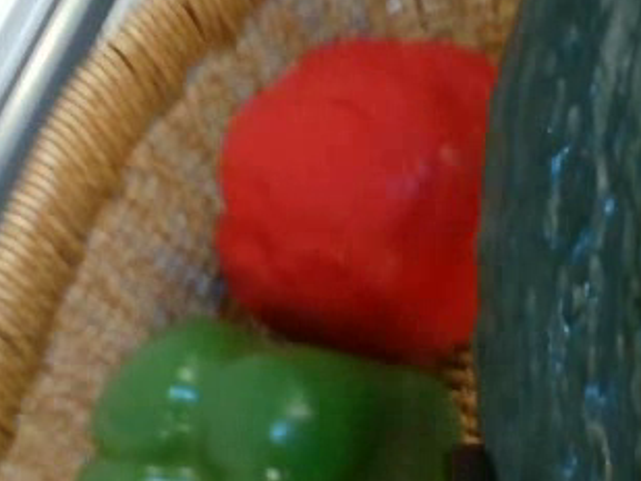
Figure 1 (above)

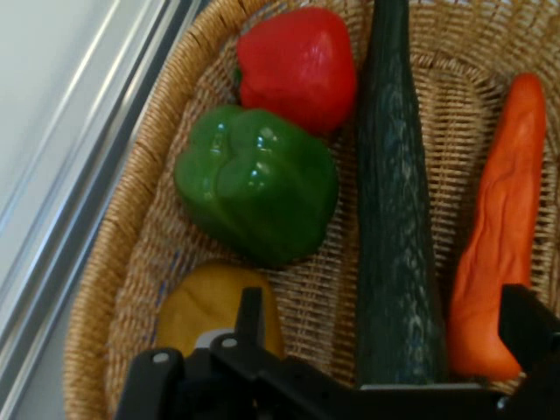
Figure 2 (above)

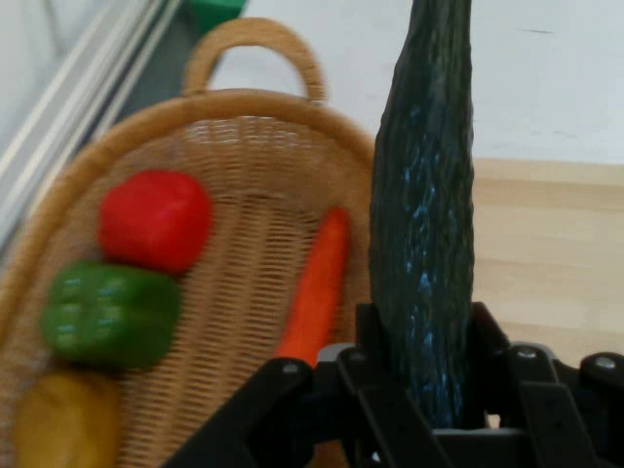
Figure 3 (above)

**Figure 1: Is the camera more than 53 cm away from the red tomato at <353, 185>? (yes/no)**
no

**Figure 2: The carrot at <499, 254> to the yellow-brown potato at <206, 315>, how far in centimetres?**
around 14.1 cm

